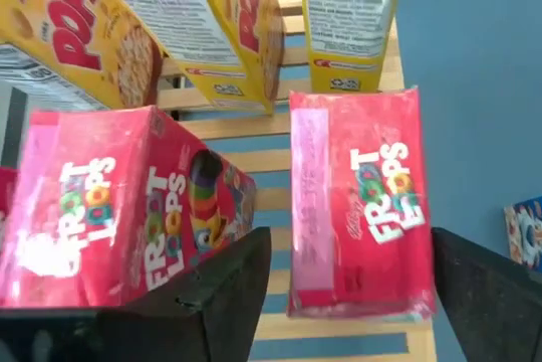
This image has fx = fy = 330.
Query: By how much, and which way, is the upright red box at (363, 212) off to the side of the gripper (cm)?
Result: 0.2 cm right
